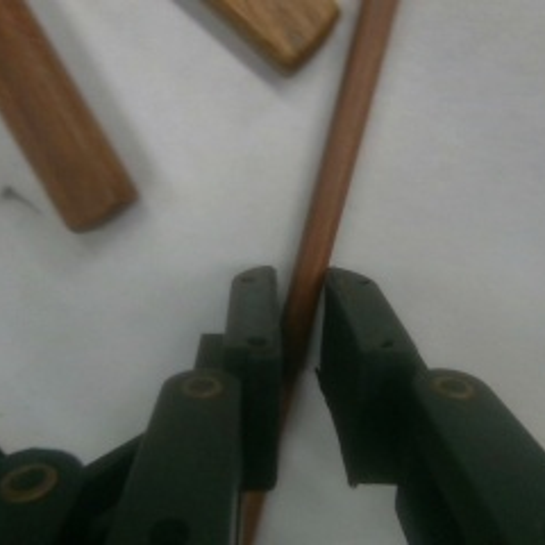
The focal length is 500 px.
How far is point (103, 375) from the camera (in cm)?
11.2
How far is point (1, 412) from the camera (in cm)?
11.3
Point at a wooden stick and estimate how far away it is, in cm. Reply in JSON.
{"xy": [53, 128], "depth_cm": 9.3}
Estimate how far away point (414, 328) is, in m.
0.111
